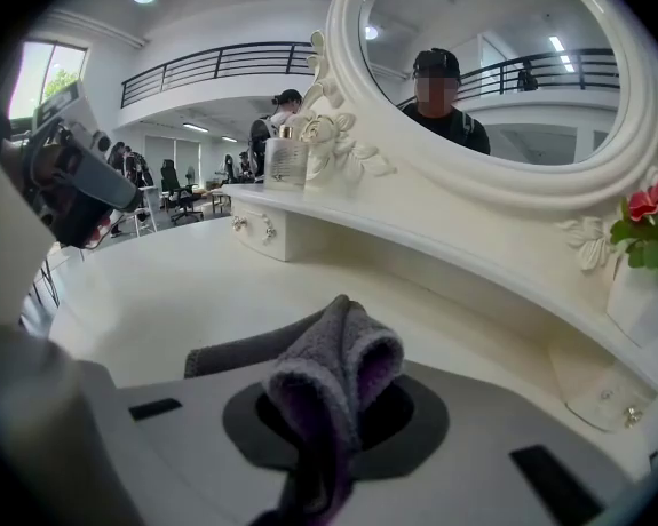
Query: Could you estimate how far the surface at 203,215 is from the camera? Reply in plain English.
Result: Depth: 295.6 centimetres.
Query: I'd like to know the distance between the surface at 272,261 and the surface at 230,233. Reply in plain English.
Result: The distance is about 14.9 centimetres.
Query: Give the 3D distance separating the surface at 375,158 and the surface at 365,161. Reply in plain English.
Result: Just about 1.7 centimetres.
Query: Estimate the distance from the camera to the surface at 375,158. Reply in plain English.
Result: Its depth is about 22.2 centimetres.
Query: The surface at 272,261 closer than 36 centimetres to the lens?
Result: yes
Query: Checking: how far is the surface at 203,215 from the surface at 468,208? Reply in plain English.
Result: Roughly 394.6 centimetres.
